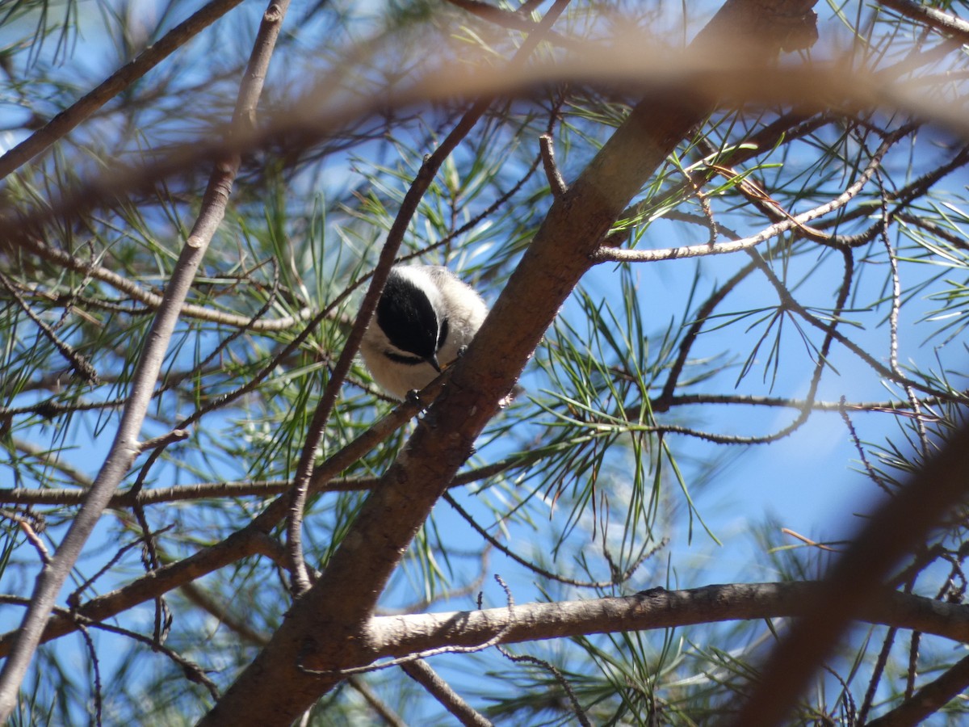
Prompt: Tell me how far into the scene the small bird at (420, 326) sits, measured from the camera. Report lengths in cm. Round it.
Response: 41 cm, roughly.

